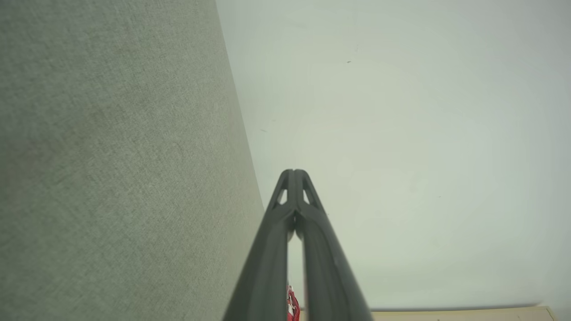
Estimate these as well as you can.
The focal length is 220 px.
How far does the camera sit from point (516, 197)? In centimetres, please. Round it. Approximately 62 cm.
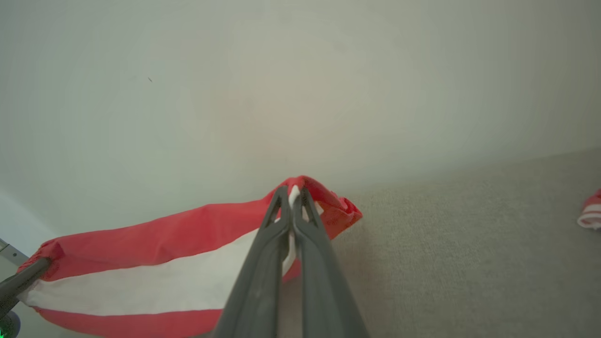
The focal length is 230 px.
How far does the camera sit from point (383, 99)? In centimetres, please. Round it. Approximately 38 cm.
